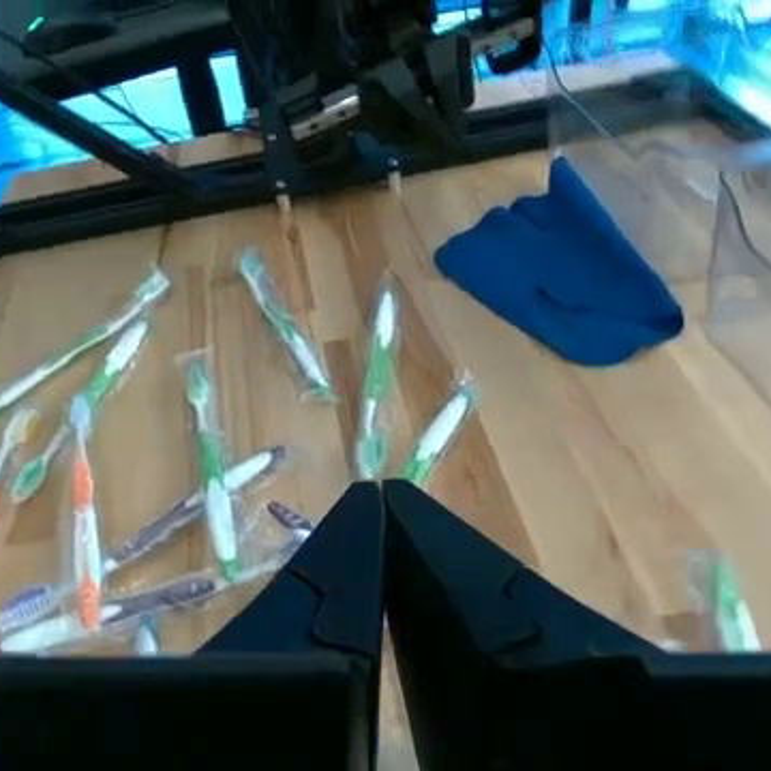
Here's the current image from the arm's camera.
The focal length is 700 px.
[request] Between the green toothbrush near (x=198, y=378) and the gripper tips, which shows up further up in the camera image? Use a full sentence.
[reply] The green toothbrush near (x=198, y=378) is further up in the camera image.
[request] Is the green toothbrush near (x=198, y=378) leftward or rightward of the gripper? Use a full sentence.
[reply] To reach the green toothbrush near (x=198, y=378), the hand has to go left.
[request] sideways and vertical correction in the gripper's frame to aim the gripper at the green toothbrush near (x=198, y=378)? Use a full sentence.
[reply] The sideways and vertical offset from the gripper's axis to the green toothbrush near (x=198, y=378) is 10.1 centimetres to the left and 11.0 centimetres down.
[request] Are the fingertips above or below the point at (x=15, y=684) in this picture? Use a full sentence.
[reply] The fingertips appear above the point at (x=15, y=684) in the picture.
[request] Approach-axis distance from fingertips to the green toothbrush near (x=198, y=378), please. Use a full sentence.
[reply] Projected onto the approach axis, the distance from the fingertips to the green toothbrush near (x=198, y=378) comes to 36.1 centimetres.
